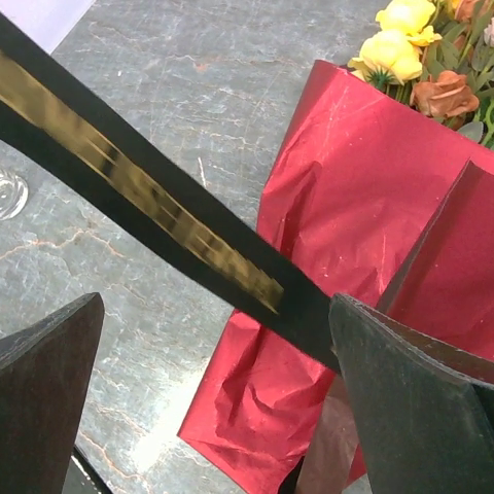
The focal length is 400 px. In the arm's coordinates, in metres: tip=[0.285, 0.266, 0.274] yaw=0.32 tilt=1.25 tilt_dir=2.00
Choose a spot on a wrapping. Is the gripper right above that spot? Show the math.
Wrapping: pixel (364, 169)
Where the gripper would land: (295, 359)
Offset right in the image ≈ 0.078 m
Offset up in the image ≈ 0.165 m
Image right, in the arm's axes = (cos(yaw), sin(yaw)) = (cos(0.32), sin(0.32)) = (0.949, 0.315)
Image up, in the arm's axes = (-sin(yaw), cos(yaw)) = (-0.315, 0.949)
Move = offset right * image right + offset up * image up = 0.078 * (0.949, 0.315) + 0.165 * (-0.315, 0.949) = (0.022, 0.181) m
Target = tip + move = (0.285, 0.266) + (0.022, 0.181) = (0.307, 0.447) m
Length of the move = sqrt(0.022^2 + 0.181^2) = 0.182 m
Lined up (within 0.02 m)? 0.182 >= 0.02, so no
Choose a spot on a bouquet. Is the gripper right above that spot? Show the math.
Bouquet: pixel (467, 62)
Where the gripper would land: (295, 359)
Offset right in the image ≈ 0.178 m
Offset up in the image ≈ 0.250 m
Image right, in the arm's axes = (cos(yaw), sin(yaw)) = (cos(0.32), sin(0.32)) = (0.949, 0.315)
Image up, in the arm's axes = (-sin(yaw), cos(yaw)) = (-0.315, 0.949)
Move = offset right * image right + offset up * image up = 0.178 * (0.949, 0.315) + 0.250 * (-0.315, 0.949) = (0.090, 0.293) m
Target = tip + move = (0.285, 0.266) + (0.090, 0.293) = (0.375, 0.559) m
Length of the move = sqrt(0.090^2 + 0.293^2) = 0.307 m
Lined up (within 0.02 m)? 0.307 >= 0.02, so no
